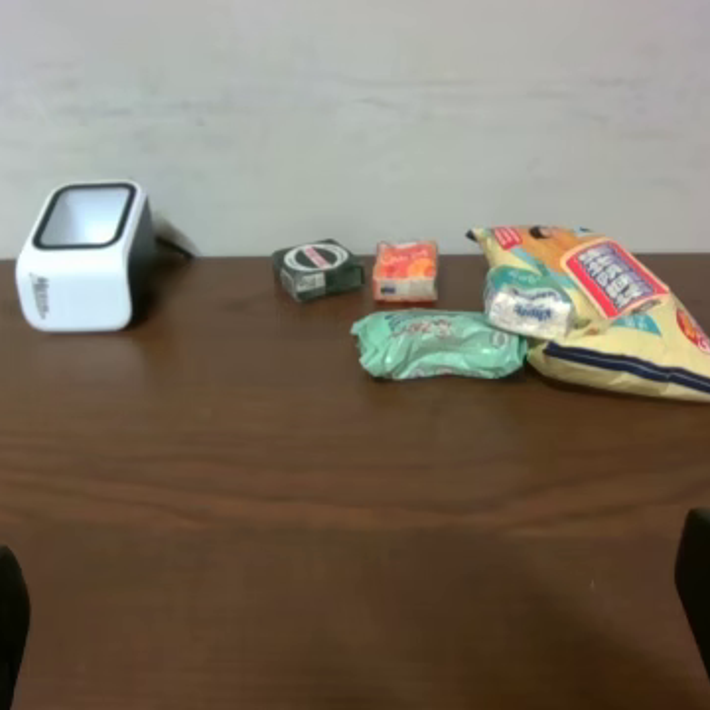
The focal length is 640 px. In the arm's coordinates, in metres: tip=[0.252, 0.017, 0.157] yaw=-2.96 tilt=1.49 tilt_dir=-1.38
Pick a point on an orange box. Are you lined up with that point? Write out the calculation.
Orange box: at (405, 273)
Where the gripper would land if lowered vertically: below the picture
Gap right in the picture ≈ 0.050 m
Gap up in the picture ≈ 0.399 m
Picture right, in the arm's axes = (cos(yaw), sin(yaw)) = (cos(-2.96), sin(-2.96)) = (-0.984, -0.181)
Picture up, in the arm's axes = (-sin(yaw), cos(yaw)) = (0.181, -0.984)
Move = gap right × picture right + gap up × picture up = 0.050 × (-0.984, -0.181) + 0.399 × (0.181, -0.984) = (0.023, -0.402) m
Goal = tip + move = (0.252, 0.017) + (0.023, -0.402) = (0.275, -0.385) m
Length of the move = √(0.023² + (-0.402)²) = 0.403 m
Lined up (within 0.02 m)? 0.403 ≥ 0.02, so no
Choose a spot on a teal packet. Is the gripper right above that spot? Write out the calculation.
Teal packet: at (419, 344)
Where the gripper would land if lowered vertically: below the picture
Gap right in the picture ≈ 0.051 m
Gap up in the picture ≈ 0.298 m
Picture right, in the arm's axes = (cos(yaw), sin(yaw)) = (cos(-2.96), sin(-2.96)) = (-0.984, -0.181)
Picture up, in the arm's axes = (-sin(yaw), cos(yaw)) = (0.181, -0.984)
Move = gap right × picture right + gap up × picture up = 0.051 × (-0.984, -0.181) + 0.298 × (0.181, -0.984) = (0.004, -0.302) m
Goal = tip + move = (0.252, 0.017) + (0.004, -0.302) = (0.256, -0.285) m
Length of the move = √(0.004² + (-0.302)²) = 0.302 m
Lined up (within 0.02 m)? 0.302 ≥ 0.02, so no
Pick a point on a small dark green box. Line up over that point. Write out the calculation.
Small dark green box: at (318, 267)
Where the gripper would land if lowered vertically: below the picture
Gap right in the picture ≈ -0.018 m
Gap up in the picture ≈ 0.425 m
Picture right, in the arm's axes = (cos(yaw), sin(yaw)) = (cos(-2.96), sin(-2.96)) = (-0.984, -0.181)
Picture up, in the arm's axes = (-sin(yaw), cos(yaw)) = (0.181, -0.984)
Move = gap right × picture right + gap up × picture up = -0.018 × (-0.984, -0.181) + 0.425 × (0.181, -0.984) = (0.095, -0.415) m
Goal = tip + move = (0.252, 0.017) + (0.095, -0.415) = (0.347, -0.398) m
Length of the move = √(0.095² + (-0.415)²) = 0.426 m
Lined up already (within 0.02 m)? 0.426 ≥ 0.02, so no
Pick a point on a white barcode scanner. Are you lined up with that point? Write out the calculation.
White barcode scanner: at (85, 263)
Where the gripper would land if lowered vertically: below the picture
Gap right in the picture ≈ -0.188 m
Gap up in the picture ≈ 0.377 m
Picture right, in the arm's axes = (cos(yaw), sin(yaw)) = (cos(-2.96), sin(-2.96)) = (-0.984, -0.181)
Picture up, in the arm's axes = (-sin(yaw), cos(yaw)) = (0.181, -0.984)
Move = gap right × picture right + gap up × picture up = -0.188 × (-0.984, -0.181) + 0.377 × (0.181, -0.984) = (0.253, -0.337) m
Goal = tip + move = (0.252, 0.017) + (0.253, -0.337) = (0.505, -0.320) m
Length of the move = √(0.253² + (-0.337)²) = 0.421 m
Lined up (within 0.02 m)? 0.421 ≥ 0.02, so no
